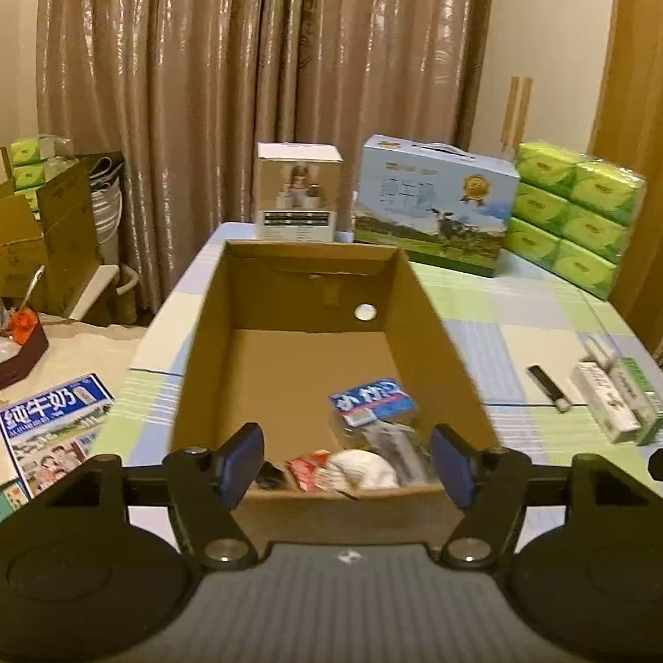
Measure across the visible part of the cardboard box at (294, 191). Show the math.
Real span ≈ 13.8 cm
Edge pixels: (254, 190), (338, 193)
Apparent span = √((338 − 254)² + (193 − 190)²) = 84 px
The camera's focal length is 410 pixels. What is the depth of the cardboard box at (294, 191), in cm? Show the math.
Depth = focal length × real span ÷ apparent span = 410 × 13.8 ÷ 84 = 67.4 cm
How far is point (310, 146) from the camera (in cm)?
67.0
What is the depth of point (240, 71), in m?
1.274
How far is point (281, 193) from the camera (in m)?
0.638
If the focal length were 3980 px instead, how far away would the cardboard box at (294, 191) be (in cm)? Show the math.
Depth = focal length × real span ÷ apparent span = 3980 × 13.8 ÷ 84 = 653.9 cm
